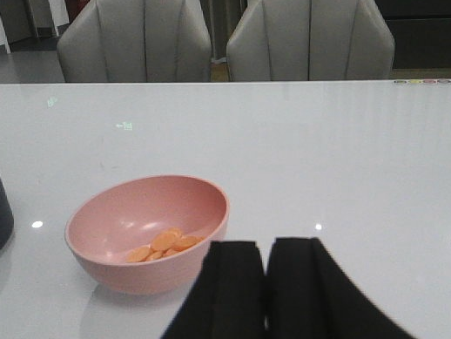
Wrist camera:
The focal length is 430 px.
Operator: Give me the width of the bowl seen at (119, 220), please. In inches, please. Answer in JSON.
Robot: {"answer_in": 4.9}
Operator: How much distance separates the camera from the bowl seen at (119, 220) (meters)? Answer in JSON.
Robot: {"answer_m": 0.408}
